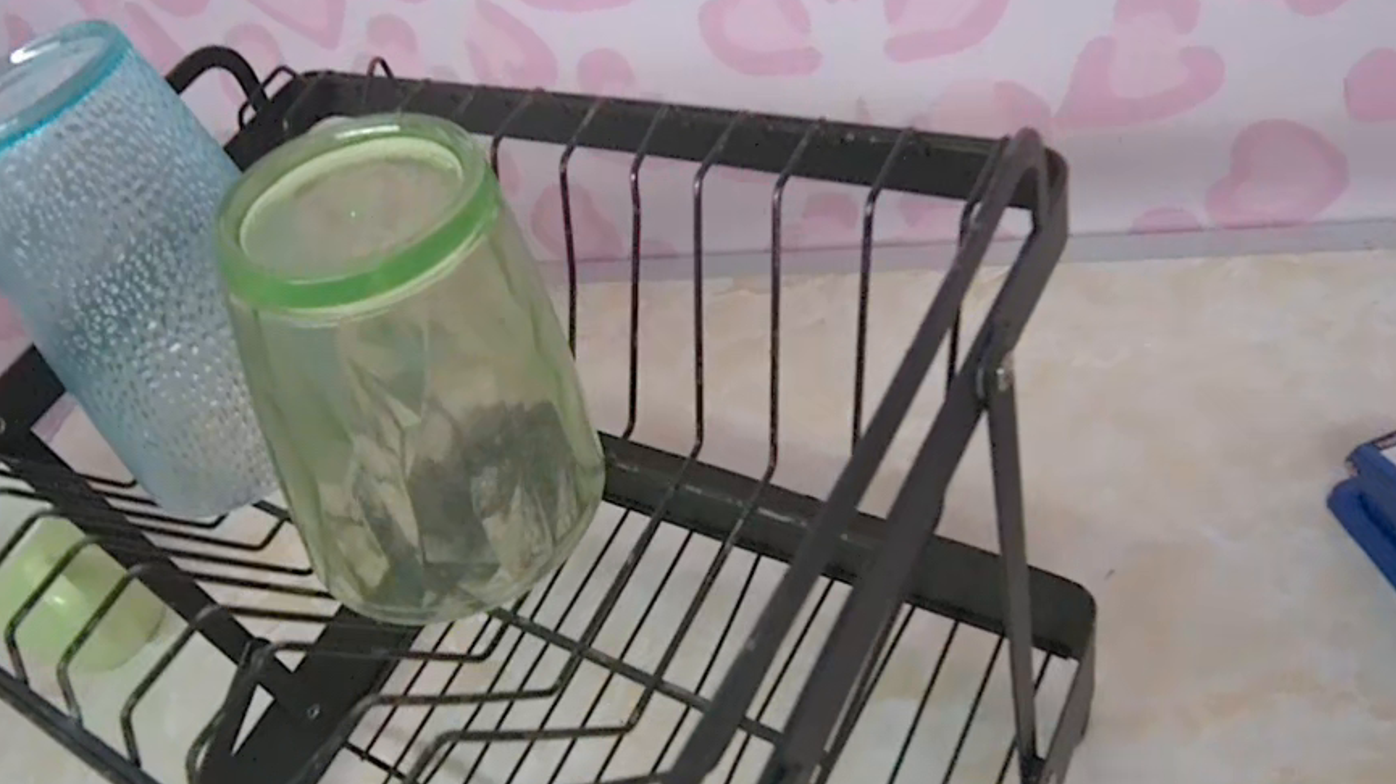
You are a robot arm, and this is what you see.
Q: Would a person carrying the translucent blue dimpled tumbler near 84,175 over to the translucent green faceted tumbler near 418,397 have to move it toward the right or the left side of the photo?
A: right
Q: Would the translucent green faceted tumbler near 418,397 be too wide for fingers opened to 10 cm?
A: no
Q: Which way does the translucent blue dimpled tumbler near 84,175 have to go in the picture to reach the translucent green faceted tumbler near 418,397? Up or down?
A: down
